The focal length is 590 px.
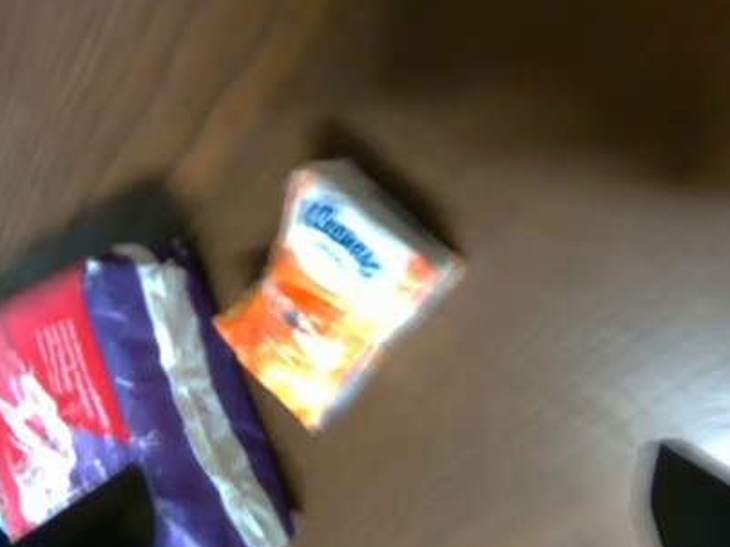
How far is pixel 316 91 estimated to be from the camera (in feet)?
0.630

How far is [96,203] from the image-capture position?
0.254 metres

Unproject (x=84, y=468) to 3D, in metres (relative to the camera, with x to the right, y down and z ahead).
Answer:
(-0.094, 0.065, 0.197)

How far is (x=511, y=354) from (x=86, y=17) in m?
0.205

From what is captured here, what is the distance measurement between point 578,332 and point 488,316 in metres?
0.027

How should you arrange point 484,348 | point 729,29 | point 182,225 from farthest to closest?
point 182,225 → point 484,348 → point 729,29

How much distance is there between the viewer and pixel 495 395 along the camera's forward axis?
0.184 m

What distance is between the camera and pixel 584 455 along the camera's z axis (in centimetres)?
17.4

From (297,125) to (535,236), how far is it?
8.6 centimetres

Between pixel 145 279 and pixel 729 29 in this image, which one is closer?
pixel 729 29

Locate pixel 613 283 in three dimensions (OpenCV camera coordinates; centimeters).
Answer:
(6.9, 0.3, 16.0)

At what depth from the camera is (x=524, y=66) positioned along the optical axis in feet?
0.523

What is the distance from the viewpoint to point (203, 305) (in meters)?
0.224

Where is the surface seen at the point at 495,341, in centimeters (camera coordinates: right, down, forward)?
(4.0, 2.1, 18.0)

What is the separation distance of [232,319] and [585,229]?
4.43 inches

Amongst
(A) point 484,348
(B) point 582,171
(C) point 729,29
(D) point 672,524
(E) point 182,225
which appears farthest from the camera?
(E) point 182,225

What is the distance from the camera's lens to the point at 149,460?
19.3 centimetres

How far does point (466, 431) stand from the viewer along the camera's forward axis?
0.628ft

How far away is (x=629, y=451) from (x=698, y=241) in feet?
0.210

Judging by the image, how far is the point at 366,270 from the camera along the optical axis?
16.4 centimetres

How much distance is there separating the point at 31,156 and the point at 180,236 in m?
0.091

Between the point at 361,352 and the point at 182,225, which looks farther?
the point at 182,225

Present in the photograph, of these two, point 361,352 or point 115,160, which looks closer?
point 361,352
